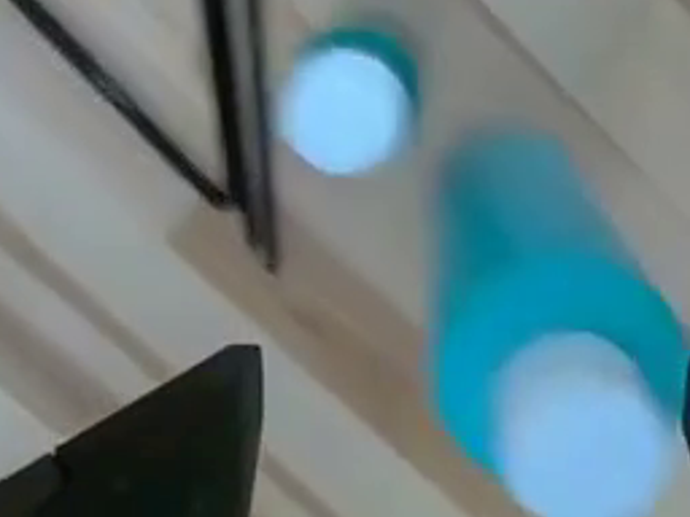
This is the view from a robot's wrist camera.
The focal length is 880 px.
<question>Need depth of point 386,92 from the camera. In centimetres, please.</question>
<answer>18.6</answer>
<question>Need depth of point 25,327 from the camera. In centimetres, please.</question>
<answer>32.4</answer>
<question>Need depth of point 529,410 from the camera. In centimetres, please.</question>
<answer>14.0</answer>
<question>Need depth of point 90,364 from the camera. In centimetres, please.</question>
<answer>32.8</answer>
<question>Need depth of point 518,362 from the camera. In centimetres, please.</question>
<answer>15.0</answer>
